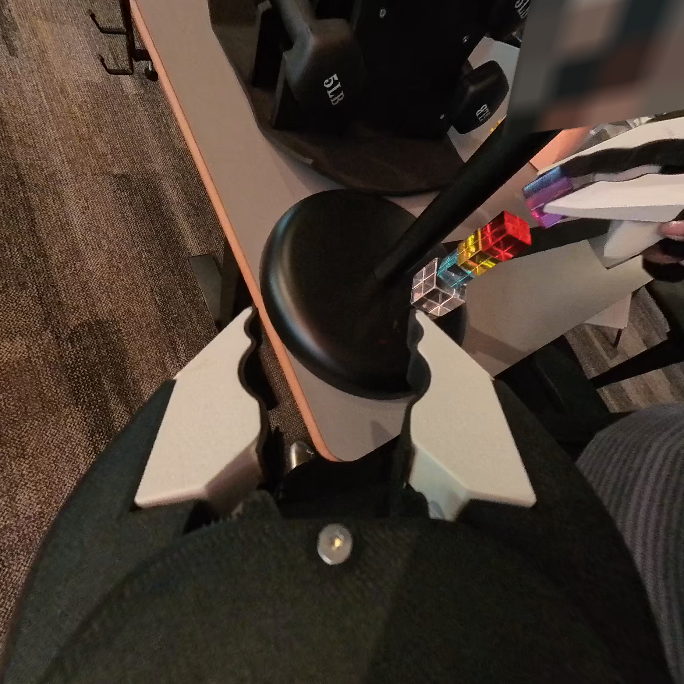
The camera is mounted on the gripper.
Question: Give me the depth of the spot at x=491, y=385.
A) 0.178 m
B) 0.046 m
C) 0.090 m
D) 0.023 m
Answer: C) 0.090 m

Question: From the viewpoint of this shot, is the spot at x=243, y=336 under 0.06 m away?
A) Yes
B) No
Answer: B) No

